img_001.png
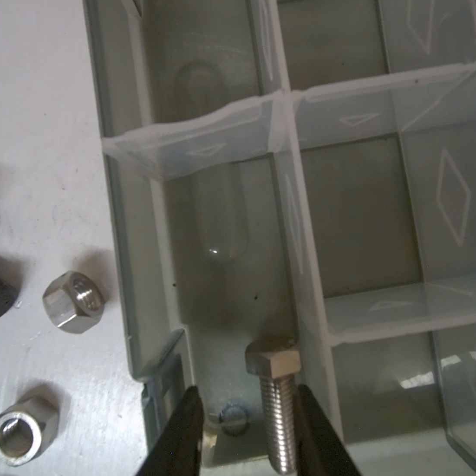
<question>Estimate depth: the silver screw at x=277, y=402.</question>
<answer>122 mm</answer>
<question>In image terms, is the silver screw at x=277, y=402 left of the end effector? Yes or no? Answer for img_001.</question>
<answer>No</answer>
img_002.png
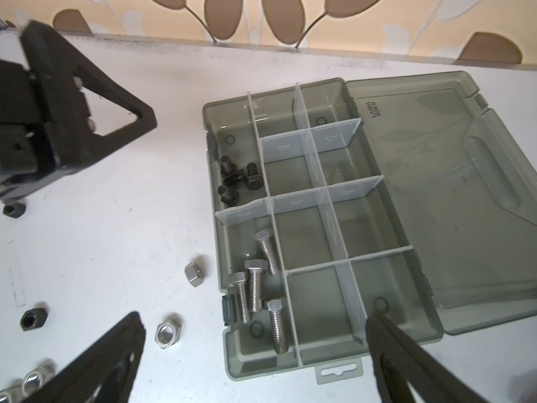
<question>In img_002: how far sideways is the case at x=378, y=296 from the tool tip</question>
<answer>141 mm to the right</answer>
